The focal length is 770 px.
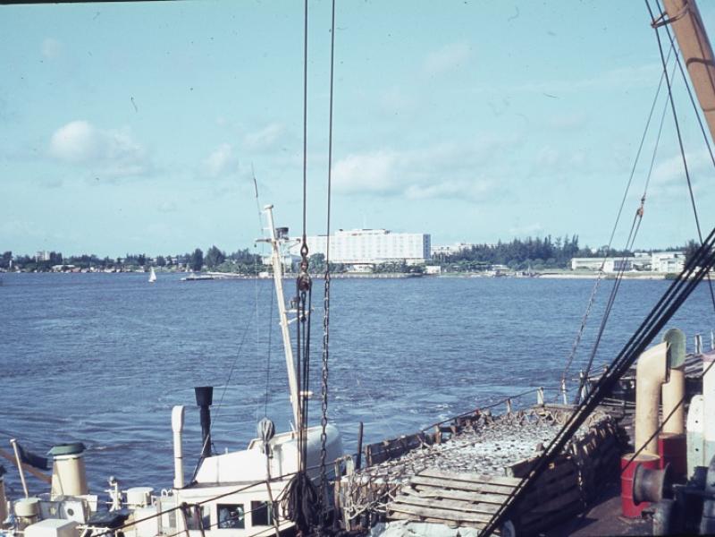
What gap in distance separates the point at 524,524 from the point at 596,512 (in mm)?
2110

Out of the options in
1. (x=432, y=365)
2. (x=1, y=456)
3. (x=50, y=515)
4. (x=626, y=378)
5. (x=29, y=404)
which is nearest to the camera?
(x=50, y=515)

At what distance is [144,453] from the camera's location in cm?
3691

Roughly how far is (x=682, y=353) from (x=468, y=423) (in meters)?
7.30

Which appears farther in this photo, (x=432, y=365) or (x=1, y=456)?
(x=432, y=365)

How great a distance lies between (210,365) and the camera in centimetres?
6400

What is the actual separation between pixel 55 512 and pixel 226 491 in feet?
16.2

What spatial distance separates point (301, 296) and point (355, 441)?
2633 cm

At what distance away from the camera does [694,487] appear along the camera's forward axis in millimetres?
11984

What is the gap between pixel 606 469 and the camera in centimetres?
1877

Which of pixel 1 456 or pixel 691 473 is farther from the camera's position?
pixel 1 456

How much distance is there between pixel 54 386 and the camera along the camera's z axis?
5694cm

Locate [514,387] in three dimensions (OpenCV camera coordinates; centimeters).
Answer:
(1024, 779, 5053)

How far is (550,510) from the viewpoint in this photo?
1584 centimetres

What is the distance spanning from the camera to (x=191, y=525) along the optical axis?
54.5 feet

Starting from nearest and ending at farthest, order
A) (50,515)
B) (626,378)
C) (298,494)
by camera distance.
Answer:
(298,494) → (50,515) → (626,378)

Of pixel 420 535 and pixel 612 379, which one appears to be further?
pixel 420 535

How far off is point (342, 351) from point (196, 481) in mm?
53856

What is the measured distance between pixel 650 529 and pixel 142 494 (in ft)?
39.8

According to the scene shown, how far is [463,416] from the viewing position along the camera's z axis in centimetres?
2375

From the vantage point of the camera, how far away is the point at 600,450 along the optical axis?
1880 cm

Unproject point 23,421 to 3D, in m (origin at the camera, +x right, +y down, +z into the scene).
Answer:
(-19.92, 9.15, 46.19)

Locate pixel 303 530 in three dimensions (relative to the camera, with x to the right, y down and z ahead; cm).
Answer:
(-86, 418, 1237)
